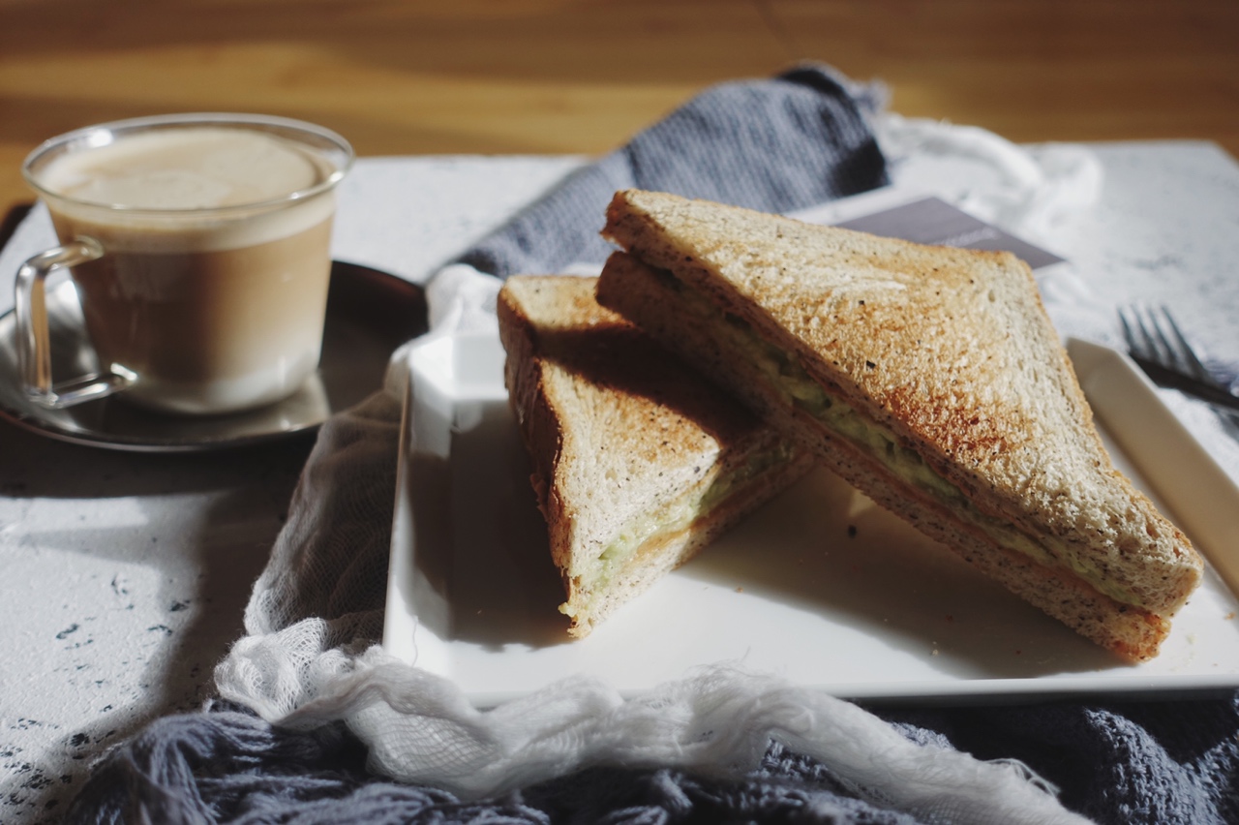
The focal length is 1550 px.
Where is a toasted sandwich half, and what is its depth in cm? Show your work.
Pixel: (911, 394)
Edges: (619, 196), (1189, 593)
Size in pixels = √((1189 - 619)² + (593 - 196)²) = 695 px
Actual size ≈ 17.0 cm
Depth = focal length × actual size / size in pixels = 1550 × 17.0 / 695 = 37.9 cm
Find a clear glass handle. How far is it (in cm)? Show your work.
Pixel: (40, 331)
Edges: (45, 252), (61, 408)
Size in pixels = √((61 - 45)² + (408 - 252)²) = 157 px
Actual size ≈ 4.0 cm
Depth = focal length × actual size / size in pixels = 1550 × 4.0 / 157 = 39.5 cm
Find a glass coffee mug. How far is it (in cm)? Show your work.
Pixel: (186, 258)
Edges: (22, 380), (345, 141)
Size in pixels = √((345 - 22)² + (380 - 141)²) = 402 px
Actual size ≈ 10.4 cm
Depth = focal length × actual size / size in pixels = 1550 × 10.4 / 402 = 40.1 cm
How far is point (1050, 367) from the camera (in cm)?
39.3
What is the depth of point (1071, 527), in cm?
34.8
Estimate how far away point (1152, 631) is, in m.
0.344
